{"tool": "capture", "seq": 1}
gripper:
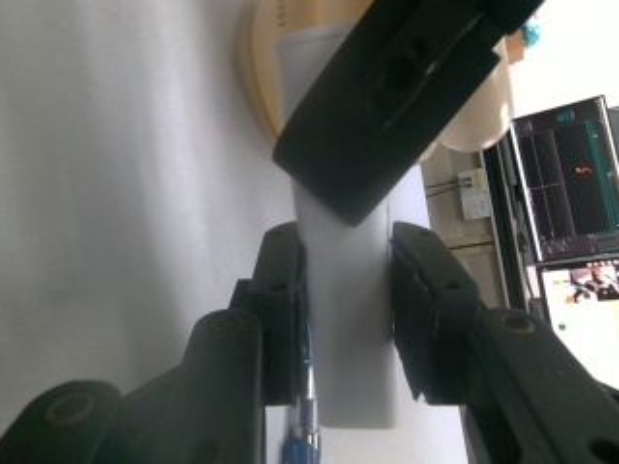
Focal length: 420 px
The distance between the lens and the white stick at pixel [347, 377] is 9.5 cm.
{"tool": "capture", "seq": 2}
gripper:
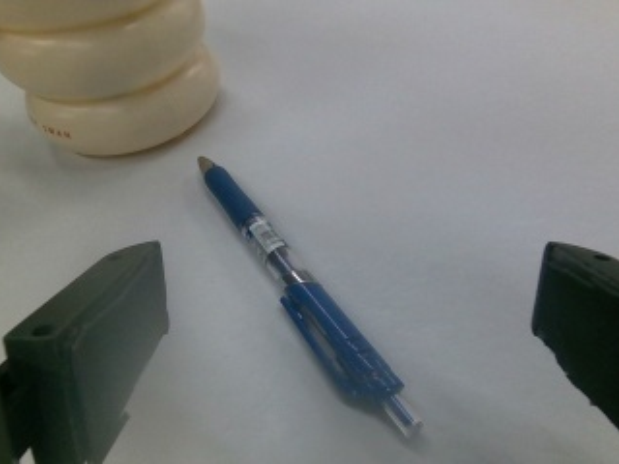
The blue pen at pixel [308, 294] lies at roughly 14.0 cm from the camera.
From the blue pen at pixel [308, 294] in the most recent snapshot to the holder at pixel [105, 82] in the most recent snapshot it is 13.2 cm.
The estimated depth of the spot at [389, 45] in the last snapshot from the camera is 27.8 cm.
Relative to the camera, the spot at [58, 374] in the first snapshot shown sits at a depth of 9.0 cm.
